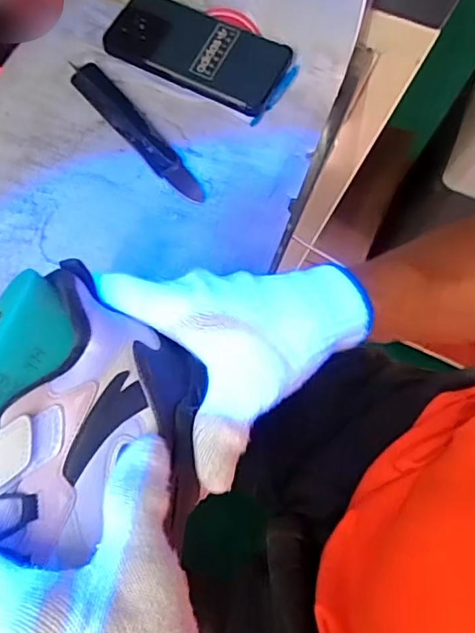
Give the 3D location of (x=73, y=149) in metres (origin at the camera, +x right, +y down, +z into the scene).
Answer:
(-0.146, -0.147, 0.446)

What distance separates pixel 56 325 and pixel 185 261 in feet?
0.571

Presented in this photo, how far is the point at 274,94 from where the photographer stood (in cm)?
50.1

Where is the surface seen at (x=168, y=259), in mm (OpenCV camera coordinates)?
(-59, -47, 425)

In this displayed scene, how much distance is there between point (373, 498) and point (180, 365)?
0.839 feet

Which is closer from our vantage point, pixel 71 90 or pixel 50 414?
pixel 50 414

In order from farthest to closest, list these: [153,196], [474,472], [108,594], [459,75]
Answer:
[459,75], [153,196], [474,472], [108,594]

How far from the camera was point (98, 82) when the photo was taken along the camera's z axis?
1.519ft

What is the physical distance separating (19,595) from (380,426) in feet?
1.262

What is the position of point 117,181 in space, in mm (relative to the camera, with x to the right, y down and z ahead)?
(-106, -117, 445)

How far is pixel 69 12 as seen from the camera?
490 millimetres

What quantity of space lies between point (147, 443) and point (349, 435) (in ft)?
0.945

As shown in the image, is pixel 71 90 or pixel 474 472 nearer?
pixel 474 472

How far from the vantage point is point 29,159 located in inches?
17.12

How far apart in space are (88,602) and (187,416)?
0.115m

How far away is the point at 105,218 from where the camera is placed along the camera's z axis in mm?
430

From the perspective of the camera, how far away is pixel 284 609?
0.454m

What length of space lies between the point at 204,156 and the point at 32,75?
178 millimetres

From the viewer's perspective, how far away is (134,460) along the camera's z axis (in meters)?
0.252

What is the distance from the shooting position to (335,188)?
0.754 meters

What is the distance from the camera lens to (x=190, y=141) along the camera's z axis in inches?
18.52

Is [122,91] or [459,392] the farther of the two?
[459,392]

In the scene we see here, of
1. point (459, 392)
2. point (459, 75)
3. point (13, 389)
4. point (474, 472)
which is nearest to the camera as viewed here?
point (13, 389)
